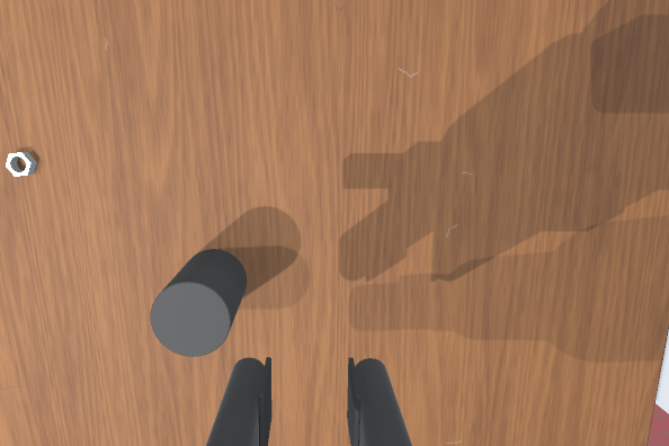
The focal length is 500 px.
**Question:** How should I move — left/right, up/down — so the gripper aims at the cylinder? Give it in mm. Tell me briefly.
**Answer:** Shift it 40 mm left and 22 mm up.

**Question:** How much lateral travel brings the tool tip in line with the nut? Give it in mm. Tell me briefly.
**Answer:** Should be 127 mm left.

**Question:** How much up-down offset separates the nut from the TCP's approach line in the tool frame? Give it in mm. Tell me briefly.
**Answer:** 69 mm up in the wrist view.

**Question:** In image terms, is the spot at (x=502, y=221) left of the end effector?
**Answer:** no

